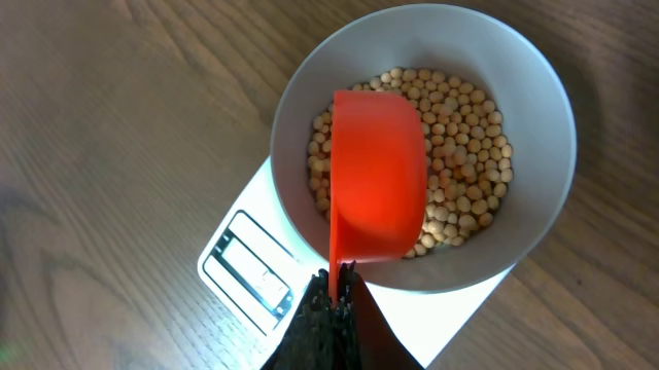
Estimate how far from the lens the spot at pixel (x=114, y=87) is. I'd say 11.4 inches.
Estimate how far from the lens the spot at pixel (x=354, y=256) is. I'd say 4.0 inches.
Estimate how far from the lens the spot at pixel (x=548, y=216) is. I'd say 4.7 inches.
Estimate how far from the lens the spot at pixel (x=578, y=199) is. I'd say 7.4 inches.
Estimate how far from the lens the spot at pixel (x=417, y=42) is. I'd say 6.1 inches.
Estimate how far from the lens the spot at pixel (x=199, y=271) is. I'd say 9.2 inches.
